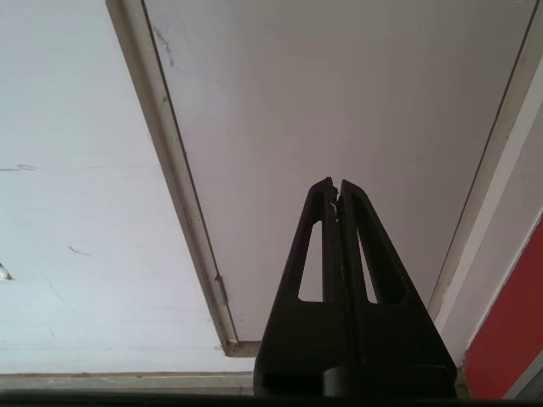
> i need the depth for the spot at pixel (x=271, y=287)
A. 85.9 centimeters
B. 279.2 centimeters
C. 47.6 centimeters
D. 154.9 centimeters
A
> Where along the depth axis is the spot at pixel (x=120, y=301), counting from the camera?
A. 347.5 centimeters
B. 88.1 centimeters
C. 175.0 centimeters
B
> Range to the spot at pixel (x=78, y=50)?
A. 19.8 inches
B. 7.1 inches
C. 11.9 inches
A
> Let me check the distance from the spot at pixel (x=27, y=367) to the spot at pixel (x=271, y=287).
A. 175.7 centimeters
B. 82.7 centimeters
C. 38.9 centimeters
B
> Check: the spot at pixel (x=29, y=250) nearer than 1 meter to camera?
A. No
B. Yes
B
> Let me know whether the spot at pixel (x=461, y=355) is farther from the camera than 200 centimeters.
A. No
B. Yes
A
